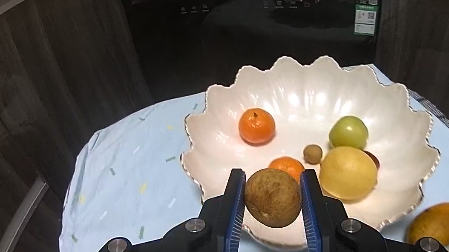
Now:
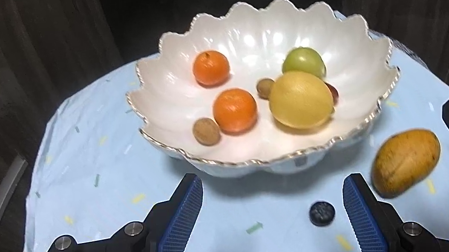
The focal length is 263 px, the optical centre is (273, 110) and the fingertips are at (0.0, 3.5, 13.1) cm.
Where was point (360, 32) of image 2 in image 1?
[401, 100]
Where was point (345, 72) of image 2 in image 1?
[385, 139]
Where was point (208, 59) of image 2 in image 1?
[256, 119]
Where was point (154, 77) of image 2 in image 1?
[203, 135]
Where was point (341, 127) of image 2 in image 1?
[383, 198]
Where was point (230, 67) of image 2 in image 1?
[275, 126]
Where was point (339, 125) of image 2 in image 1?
[381, 196]
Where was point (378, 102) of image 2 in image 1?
[420, 185]
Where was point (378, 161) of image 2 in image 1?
[412, 233]
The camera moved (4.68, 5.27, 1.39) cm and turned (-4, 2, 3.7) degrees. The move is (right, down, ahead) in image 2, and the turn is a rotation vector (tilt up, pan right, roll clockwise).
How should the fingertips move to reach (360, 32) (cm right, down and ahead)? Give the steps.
Match in image 1: (401, 100)
Lens distortion: too large to triangulate
Estimated depth ≈ 30.5 cm
Right of the camera ≈ 10.9 cm
Down from the camera ≈ -9.8 cm
From the fingertips = (right, down, depth) - fingertips = (10.9, -9.8, 30.5) - (0.0, 3.5, 13.1) = (10.9, -13.3, 17.4) cm
Is that point where the fingertips would close? no
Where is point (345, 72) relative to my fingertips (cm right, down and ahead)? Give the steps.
Match in image 1: (385, 139)
Lens distortion: too large to triangulate
Estimated depth ≈ 31.2 cm
Right of the camera ≈ 8.9 cm
Down from the camera ≈ -4.7 cm
From the fingertips = (right, down, depth) - fingertips = (8.9, -4.7, 31.2) - (0.0, 3.5, 13.1) = (8.9, -8.2, 18.1) cm
Is that point where the fingertips would close? no
